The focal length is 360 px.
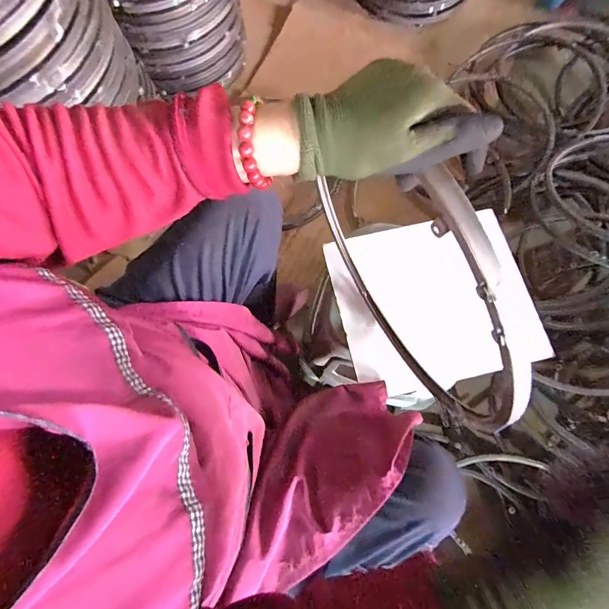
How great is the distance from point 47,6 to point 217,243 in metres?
0.393

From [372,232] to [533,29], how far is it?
93.7 centimetres

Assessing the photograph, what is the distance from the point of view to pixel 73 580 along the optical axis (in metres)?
0.174

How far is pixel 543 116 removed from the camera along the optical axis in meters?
0.973

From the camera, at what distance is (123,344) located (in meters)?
0.276

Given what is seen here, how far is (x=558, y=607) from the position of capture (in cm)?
17.8

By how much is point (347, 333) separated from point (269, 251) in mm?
188

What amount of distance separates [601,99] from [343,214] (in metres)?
0.833

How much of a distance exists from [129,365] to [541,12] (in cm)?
158.4

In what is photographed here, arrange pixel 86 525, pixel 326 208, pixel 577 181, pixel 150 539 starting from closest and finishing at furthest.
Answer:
pixel 86 525 < pixel 150 539 < pixel 326 208 < pixel 577 181

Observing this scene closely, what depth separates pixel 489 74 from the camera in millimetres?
1032

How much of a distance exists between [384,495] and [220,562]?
0.177m

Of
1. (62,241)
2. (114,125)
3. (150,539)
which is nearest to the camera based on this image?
(150,539)

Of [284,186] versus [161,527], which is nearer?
[161,527]

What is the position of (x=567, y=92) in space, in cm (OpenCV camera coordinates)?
(81.2, -65.2, 110.7)

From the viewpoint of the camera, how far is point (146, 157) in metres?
0.247

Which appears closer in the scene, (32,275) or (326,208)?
(32,275)

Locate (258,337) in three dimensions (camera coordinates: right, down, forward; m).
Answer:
(-0.076, 0.055, 0.591)

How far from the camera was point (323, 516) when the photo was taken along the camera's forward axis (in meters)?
0.399

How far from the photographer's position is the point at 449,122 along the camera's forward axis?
212 millimetres

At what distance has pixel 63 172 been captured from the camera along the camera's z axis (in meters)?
0.248

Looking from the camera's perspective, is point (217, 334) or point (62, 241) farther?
point (217, 334)

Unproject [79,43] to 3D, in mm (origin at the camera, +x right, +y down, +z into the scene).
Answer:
(-345, -400, 551)
